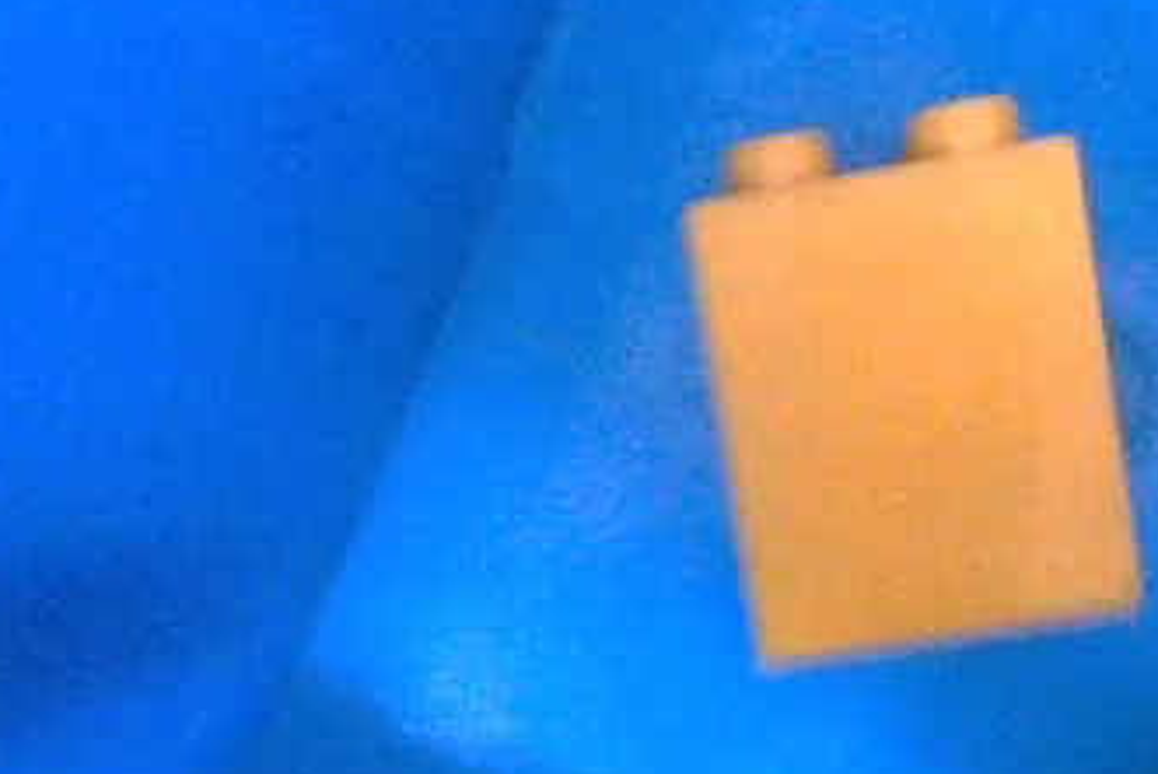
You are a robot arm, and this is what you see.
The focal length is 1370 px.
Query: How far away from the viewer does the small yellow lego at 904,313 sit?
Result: 11 centimetres
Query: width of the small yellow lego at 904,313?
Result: 3 centimetres
